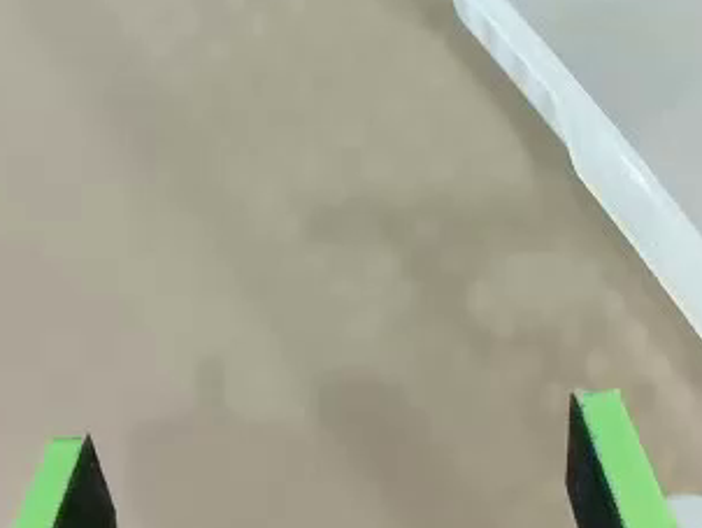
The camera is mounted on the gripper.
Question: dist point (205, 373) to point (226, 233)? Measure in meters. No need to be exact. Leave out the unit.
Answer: 0.04

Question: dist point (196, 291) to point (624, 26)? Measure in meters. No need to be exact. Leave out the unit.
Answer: 0.15

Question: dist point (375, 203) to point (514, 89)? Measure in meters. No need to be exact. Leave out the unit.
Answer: 0.05

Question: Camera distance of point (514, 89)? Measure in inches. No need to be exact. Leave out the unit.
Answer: 10

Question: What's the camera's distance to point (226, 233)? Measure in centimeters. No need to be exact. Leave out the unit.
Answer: 25

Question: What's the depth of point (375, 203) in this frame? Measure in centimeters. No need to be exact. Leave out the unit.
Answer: 25

